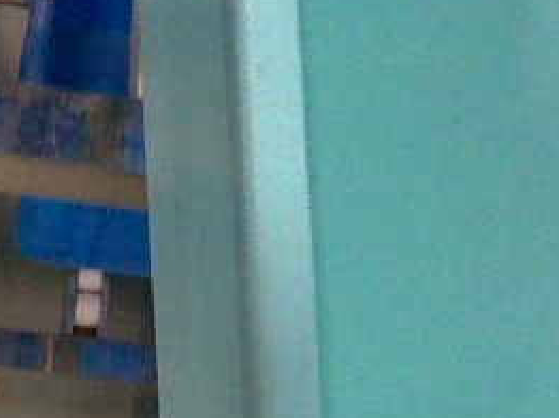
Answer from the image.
Straight-line distance, pixel x=549, y=374 to pixel x=282, y=286? (in centimeters) No need to be exact. Answer: They're about 12 centimeters apart.
Estimate how far from the lens pixel x=528, y=5 is. (in centimeters) No need to be exact. Answer: It's 18 centimeters away.
Find the distance between pixel x=464, y=35 and the camera. (in centimeters) No need to be exact. Answer: 18 centimeters or so.
Depth estimate for pixel x=293, y=389, please. (in centimeters) No need to be exact. Answer: That's 7 centimeters.
what depth is pixel x=549, y=374 at
(in centimeters) No need to be exact. Answer: About 17 centimeters.
Give me the range from the camera to pixel x=282, y=286. (in centimeters) No need to be exact. Answer: Looks like 6 centimeters.
Estimate depth: pixel x=500, y=161. (in centimeters) No need to be exact. Answer: That's 18 centimeters.
